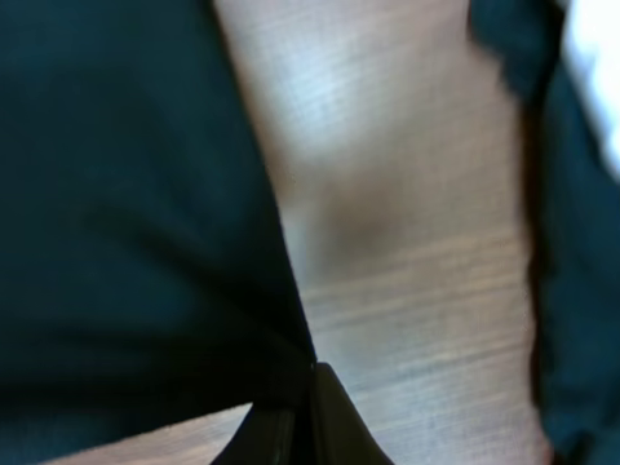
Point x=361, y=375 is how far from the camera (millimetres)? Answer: About 261 millimetres
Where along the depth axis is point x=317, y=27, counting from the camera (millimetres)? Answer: About 224 millimetres
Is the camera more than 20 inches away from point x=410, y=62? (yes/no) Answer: No
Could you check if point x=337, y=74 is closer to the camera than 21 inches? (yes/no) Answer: Yes
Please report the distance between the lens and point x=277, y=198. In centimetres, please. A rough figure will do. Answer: About 24 centimetres
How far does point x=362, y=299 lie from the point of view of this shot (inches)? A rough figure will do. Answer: About 10 inches
